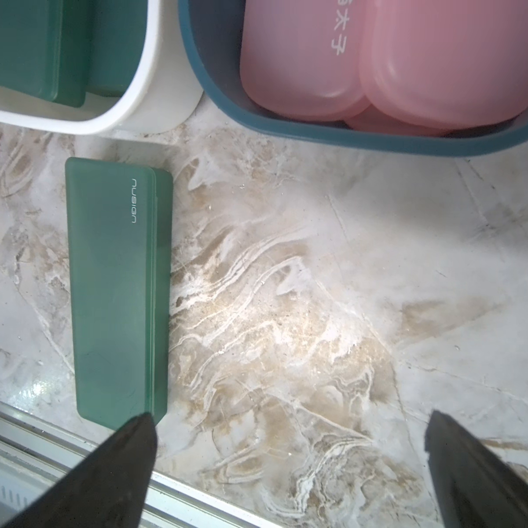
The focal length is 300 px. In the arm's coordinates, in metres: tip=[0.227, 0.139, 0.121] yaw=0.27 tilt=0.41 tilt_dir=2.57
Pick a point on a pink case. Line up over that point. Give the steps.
Pink case: pixel (455, 59)
Where the gripper would land: (339, 315)
Offset right in the image ≈ 0.049 m
Offset up in the image ≈ 0.119 m
Image right, in the arm's axes = (cos(yaw), sin(yaw)) = (cos(0.27), sin(0.27)) = (0.964, 0.267)
Image up, in the arm's axes = (-sin(yaw), cos(yaw)) = (-0.267, 0.964)
Move = offset right × image right + offset up × image up = 0.049 × (0.964, 0.267) + 0.119 × (-0.267, 0.964) = (0.015, 0.128) m
Goal = tip + move = (0.227, 0.139) + (0.015, 0.128) = (0.242, 0.267) m
Distance to move = √(0.015² + 0.128²) = 0.129 m
Already lined up (within 0.02 m)? 0.129 ≥ 0.02, so no
